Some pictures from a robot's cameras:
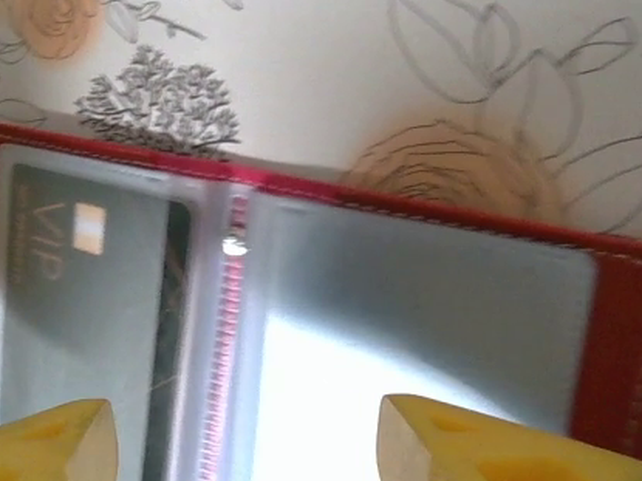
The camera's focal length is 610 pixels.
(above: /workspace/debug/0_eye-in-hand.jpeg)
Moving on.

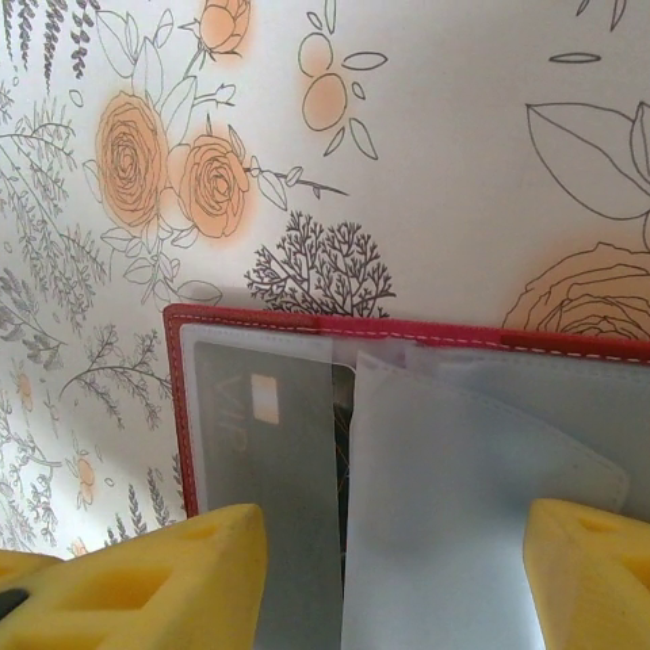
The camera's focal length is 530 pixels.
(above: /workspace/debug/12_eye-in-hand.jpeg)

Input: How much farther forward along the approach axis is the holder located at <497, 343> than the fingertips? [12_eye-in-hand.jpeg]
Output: about 1.5 cm
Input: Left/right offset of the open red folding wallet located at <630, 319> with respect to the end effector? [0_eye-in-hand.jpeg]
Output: right by 6.2 cm
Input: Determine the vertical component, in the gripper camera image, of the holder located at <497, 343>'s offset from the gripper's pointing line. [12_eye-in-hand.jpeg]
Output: up by 2.9 cm
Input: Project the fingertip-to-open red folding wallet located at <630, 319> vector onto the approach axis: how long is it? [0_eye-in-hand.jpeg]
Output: about 0.9 cm
